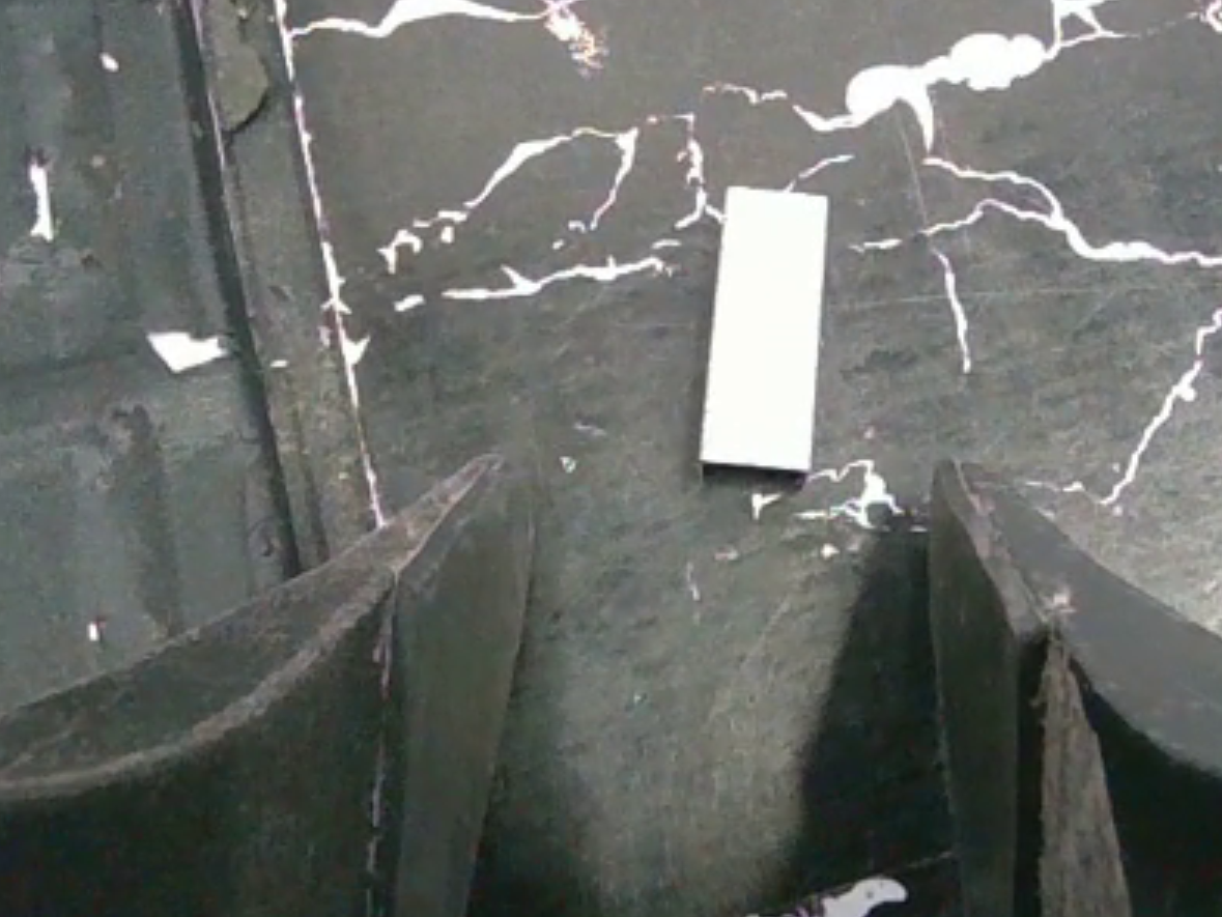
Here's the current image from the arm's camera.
Find the depth of the staples. Measure in cm. No need to be exact.
16cm.
